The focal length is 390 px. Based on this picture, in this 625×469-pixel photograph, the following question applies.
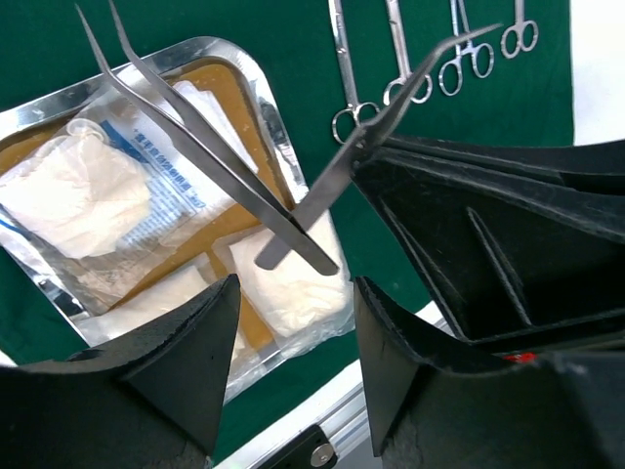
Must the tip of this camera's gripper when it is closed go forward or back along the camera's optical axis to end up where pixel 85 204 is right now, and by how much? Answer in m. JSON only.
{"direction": "forward", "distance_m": 0.072}

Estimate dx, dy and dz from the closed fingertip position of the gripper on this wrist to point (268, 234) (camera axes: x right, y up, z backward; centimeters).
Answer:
(-2.7, 2.1, -14.5)

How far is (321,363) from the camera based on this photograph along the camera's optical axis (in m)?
0.383

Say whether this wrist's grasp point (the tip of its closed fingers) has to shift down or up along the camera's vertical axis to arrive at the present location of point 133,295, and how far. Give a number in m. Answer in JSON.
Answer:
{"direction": "down", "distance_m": 0.022}

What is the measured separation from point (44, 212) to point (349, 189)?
0.729 feet

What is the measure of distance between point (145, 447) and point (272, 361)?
0.277m

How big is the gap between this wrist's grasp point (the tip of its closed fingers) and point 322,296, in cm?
17.1

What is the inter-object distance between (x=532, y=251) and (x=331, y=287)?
0.205 m

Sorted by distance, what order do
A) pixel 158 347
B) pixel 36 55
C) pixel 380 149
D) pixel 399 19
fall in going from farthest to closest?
1. pixel 399 19
2. pixel 36 55
3. pixel 380 149
4. pixel 158 347

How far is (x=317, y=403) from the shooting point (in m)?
0.402

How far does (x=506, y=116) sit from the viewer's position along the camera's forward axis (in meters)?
0.406

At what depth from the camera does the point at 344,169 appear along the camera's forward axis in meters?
0.119

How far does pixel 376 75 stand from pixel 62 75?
225mm

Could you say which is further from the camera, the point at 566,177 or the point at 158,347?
the point at 566,177

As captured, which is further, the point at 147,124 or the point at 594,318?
the point at 147,124

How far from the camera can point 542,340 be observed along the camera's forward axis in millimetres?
128

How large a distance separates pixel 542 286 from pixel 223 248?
8.59 inches

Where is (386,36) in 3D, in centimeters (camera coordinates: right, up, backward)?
(6.2, 16.5, -31.1)

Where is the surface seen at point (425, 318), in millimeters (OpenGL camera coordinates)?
(134, -92, -448)

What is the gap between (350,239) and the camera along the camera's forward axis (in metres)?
0.353

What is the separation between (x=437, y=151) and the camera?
0.118 m

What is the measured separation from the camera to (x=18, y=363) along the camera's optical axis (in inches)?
9.84

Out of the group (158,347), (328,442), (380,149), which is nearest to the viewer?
(158,347)

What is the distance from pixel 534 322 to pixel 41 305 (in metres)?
0.274

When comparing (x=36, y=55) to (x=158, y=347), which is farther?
(x=36, y=55)

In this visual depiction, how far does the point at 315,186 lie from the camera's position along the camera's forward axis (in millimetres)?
125

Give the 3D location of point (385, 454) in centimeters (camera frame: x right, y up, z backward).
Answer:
(1.7, -5.0, -8.8)
